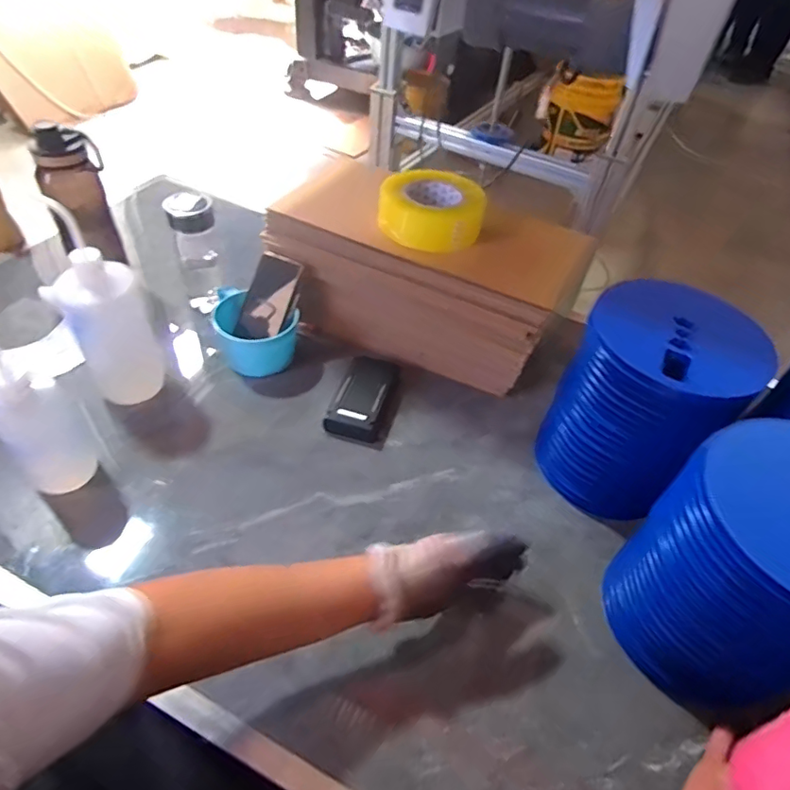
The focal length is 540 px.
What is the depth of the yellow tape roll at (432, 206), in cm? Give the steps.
Edges: (377, 211), (485, 211)
Real span ≈ 14.5 cm
Span in pixels = 485 − 377 = 108 px
Depth = focal length × real span ÷ span in pixels = 540 × 14.5 ÷ 108 = 72.5 cm
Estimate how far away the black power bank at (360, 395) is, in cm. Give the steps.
Edges: (377, 359), (348, 440)
Real span ≈ 11.8 cm
Span in pixels = √((377 − 348)² + (440 − 359)²) = 86 px
Depth = focal length × real span ÷ span in pixels = 540 × 11.8 ÷ 86 = 74.1 cm
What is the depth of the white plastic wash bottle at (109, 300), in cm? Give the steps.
Edges: (39, 197), (160, 391)
Real span ≈ 27.7 cm
Span in pixels = √((160 − 39)² + (391 − 197)²) = 229 px
Depth = focal length × real span ÷ span in pixels = 540 × 27.7 ÷ 229 = 65.3 cm
